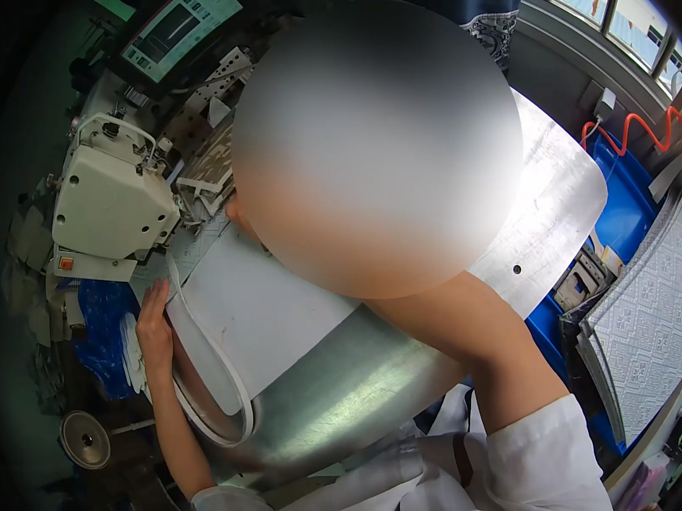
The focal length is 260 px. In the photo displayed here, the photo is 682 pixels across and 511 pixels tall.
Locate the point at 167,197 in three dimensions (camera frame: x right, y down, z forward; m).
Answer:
(-0.217, -0.075, 0.272)

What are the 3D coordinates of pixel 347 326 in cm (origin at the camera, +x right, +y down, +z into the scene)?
(1.2, 12.3, 44.8)

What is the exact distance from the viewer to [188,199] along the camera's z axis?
0.381 meters

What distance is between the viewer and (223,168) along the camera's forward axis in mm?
366

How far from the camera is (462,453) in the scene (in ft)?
0.721

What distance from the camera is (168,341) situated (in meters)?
0.364

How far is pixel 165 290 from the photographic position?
388 mm

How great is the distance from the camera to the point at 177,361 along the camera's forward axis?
1.276 ft

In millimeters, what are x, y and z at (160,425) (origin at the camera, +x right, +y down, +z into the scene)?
(-297, 271, 281)

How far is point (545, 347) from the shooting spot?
0.929 feet

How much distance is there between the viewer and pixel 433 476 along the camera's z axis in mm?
180

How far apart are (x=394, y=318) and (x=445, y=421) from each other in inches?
13.18

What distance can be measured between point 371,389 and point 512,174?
599 millimetres

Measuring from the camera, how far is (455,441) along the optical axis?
24.5cm
